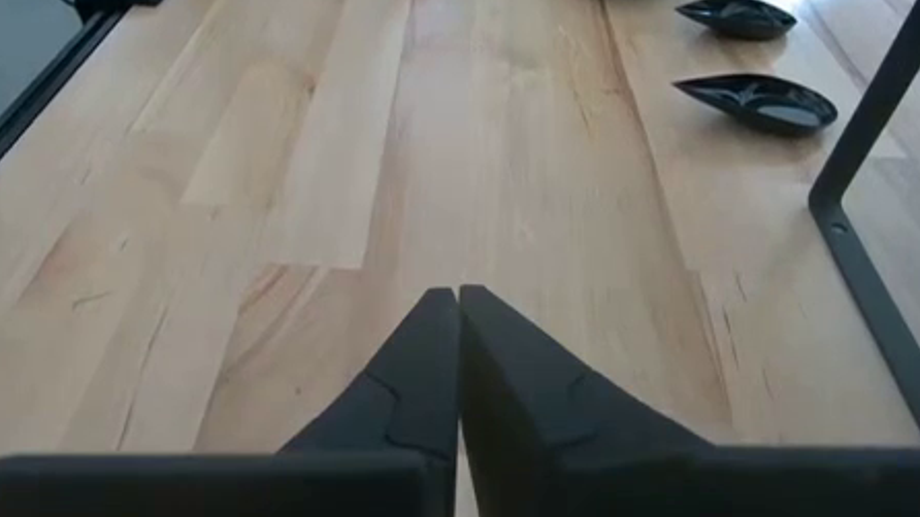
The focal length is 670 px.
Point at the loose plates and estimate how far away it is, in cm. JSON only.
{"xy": [758, 97], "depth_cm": 36.6}
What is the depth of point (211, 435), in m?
0.229
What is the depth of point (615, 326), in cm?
26.4
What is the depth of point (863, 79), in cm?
40.1
